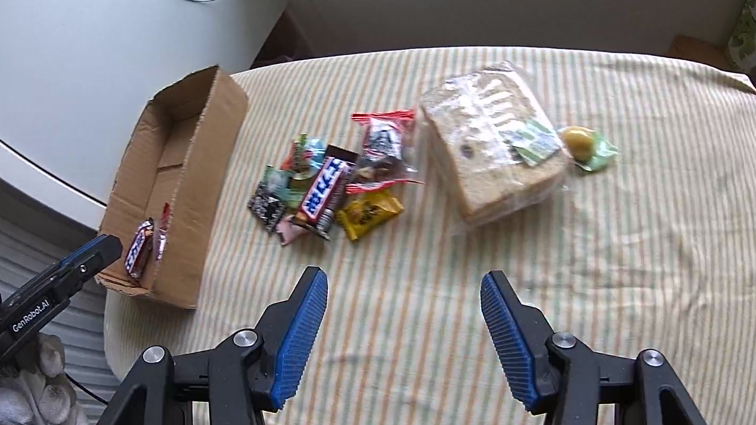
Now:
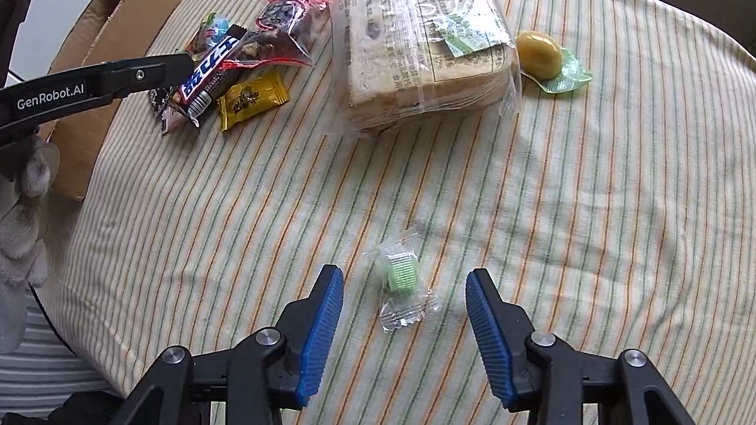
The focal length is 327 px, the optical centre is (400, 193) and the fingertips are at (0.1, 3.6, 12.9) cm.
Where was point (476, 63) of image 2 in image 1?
[546, 168]
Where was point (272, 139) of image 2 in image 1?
[400, 242]
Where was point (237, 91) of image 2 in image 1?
[358, 206]
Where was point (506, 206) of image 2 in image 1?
[577, 257]
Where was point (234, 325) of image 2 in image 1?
[402, 383]
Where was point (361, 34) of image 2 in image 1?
[461, 157]
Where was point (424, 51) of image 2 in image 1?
[514, 169]
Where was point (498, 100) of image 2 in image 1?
[559, 186]
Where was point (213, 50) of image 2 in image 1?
[321, 171]
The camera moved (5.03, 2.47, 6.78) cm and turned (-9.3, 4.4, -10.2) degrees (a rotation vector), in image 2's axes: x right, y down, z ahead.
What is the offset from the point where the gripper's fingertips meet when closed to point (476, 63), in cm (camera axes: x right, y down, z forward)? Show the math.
Match in image 1: (546, 168)
Lens distortion: too large to triangulate
Estimated depth ≈ 12.6 cm
Right of the camera ≈ 3.2 cm
Down from the camera ≈ -5.4 cm
Offset = (right, down, depth) − fingertips = (3.2, -5.4, 12.6) − (0.1, 3.6, 12.9) = (3.1, -9.0, -0.3) cm
Between the fingers? no
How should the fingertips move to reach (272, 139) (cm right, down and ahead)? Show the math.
Match in image 1: (400, 242)
Lens distortion: too large to triangulate
Estimated depth ≈ 17.0 cm
Right of the camera ≈ -7.1 cm
Down from the camera ≈ -3.0 cm
Offset = (right, down, depth) − fingertips = (-7.1, -3.0, 17.0) − (0.1, 3.6, 12.9) = (-7.2, -6.6, 4.1) cm
Between the fingers? no
